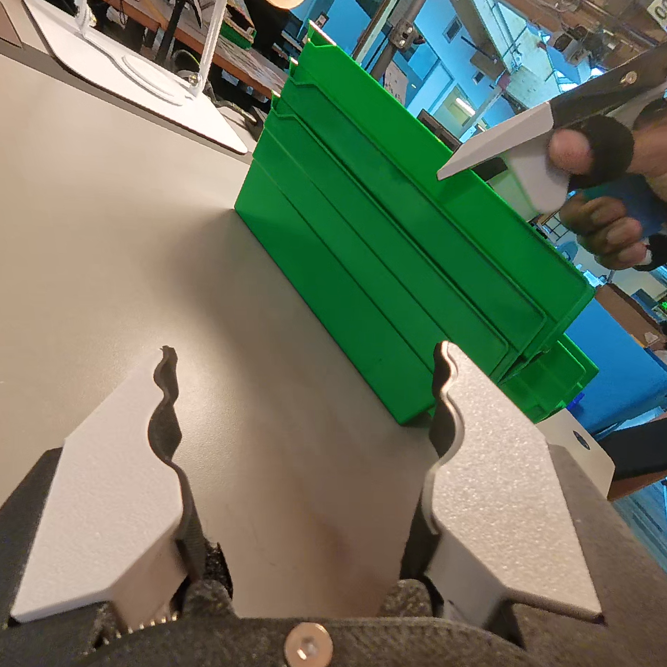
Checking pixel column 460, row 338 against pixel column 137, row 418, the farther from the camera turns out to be pixel column 460, row 338.
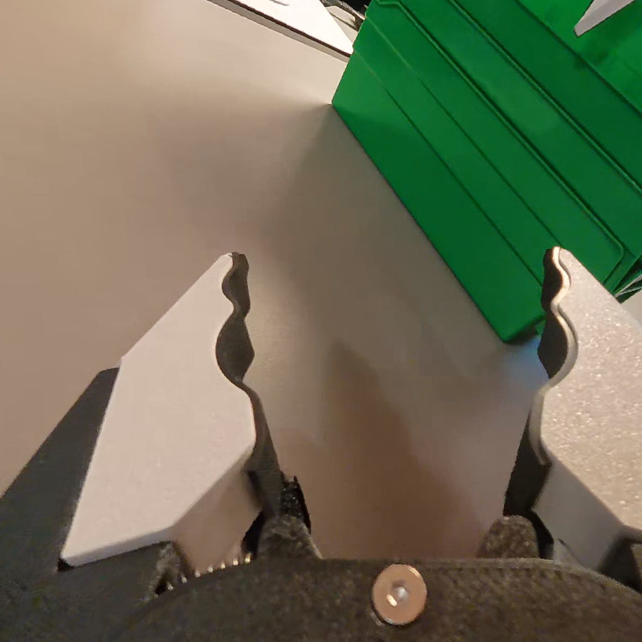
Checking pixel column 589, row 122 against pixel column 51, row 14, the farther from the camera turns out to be pixel column 51, row 14.
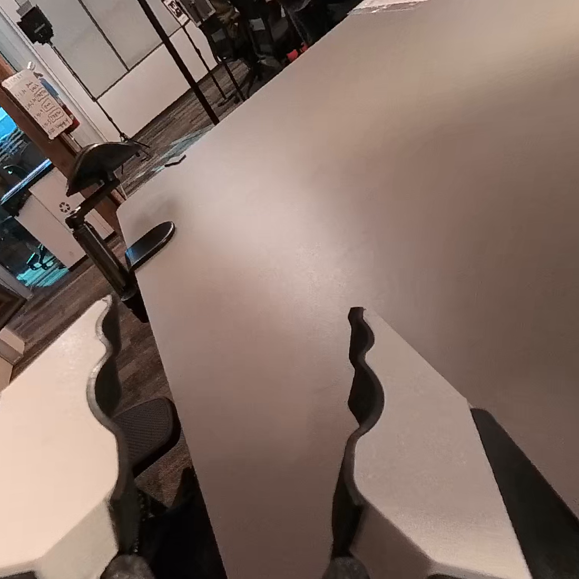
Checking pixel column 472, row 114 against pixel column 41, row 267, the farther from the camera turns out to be pixel column 41, row 267.
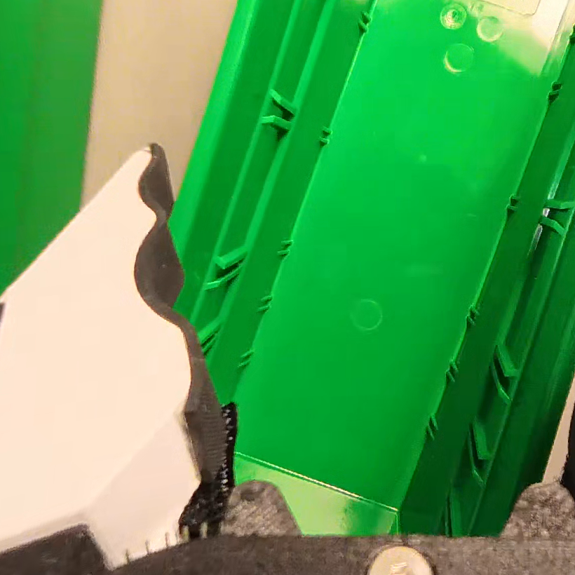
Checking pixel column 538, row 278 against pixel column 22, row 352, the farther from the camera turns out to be pixel column 538, row 278.
